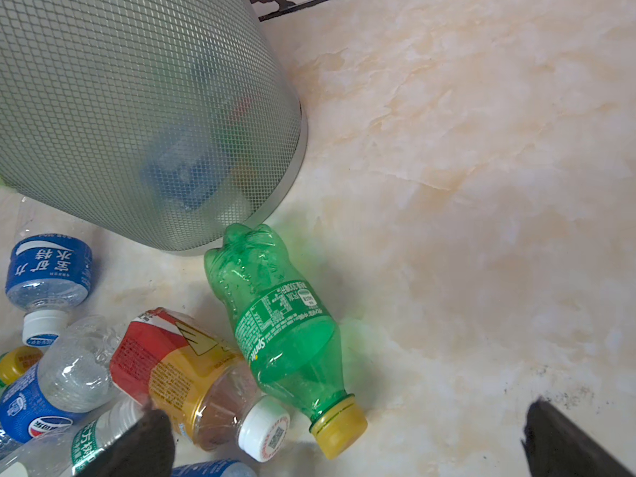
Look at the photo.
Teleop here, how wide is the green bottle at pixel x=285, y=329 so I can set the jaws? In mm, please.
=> approximately 56mm
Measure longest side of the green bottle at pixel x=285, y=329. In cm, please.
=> approximately 16.2cm
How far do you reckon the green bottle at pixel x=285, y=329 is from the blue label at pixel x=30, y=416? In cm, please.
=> approximately 21.7cm
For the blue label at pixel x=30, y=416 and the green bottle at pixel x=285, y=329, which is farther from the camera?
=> the blue label
